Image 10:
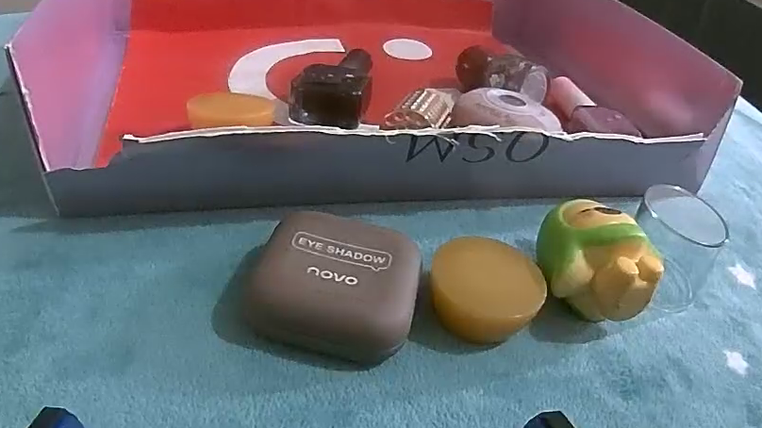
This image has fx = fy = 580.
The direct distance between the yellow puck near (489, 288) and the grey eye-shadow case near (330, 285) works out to 1.9 inches.
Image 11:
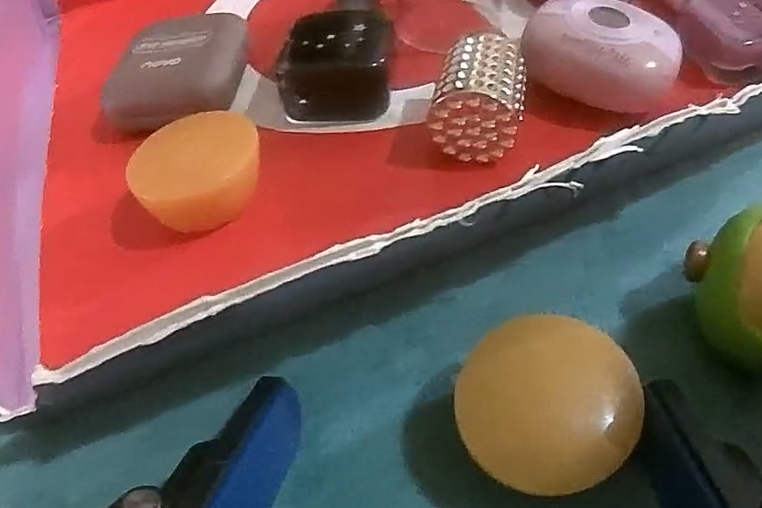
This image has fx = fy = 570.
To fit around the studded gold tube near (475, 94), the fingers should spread 0.9 inches.
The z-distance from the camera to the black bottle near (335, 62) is 6.1 inches.
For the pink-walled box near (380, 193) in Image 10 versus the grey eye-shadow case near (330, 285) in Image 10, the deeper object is the pink-walled box.
